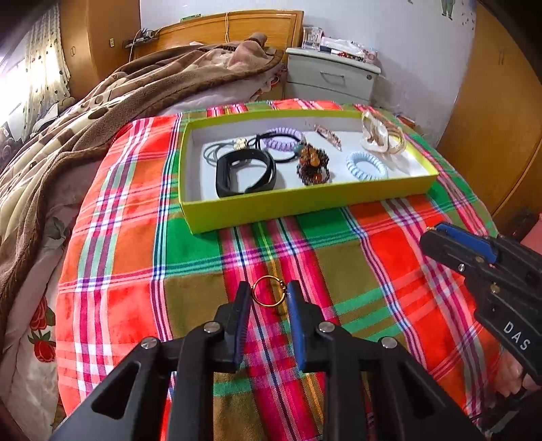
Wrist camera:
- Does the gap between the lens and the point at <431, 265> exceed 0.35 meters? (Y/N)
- N
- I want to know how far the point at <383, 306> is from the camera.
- 0.128 meters
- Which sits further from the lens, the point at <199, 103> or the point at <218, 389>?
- the point at <199, 103>
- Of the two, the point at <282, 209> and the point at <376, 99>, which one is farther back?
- the point at <376, 99>
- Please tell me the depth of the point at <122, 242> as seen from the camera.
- 0.148 meters
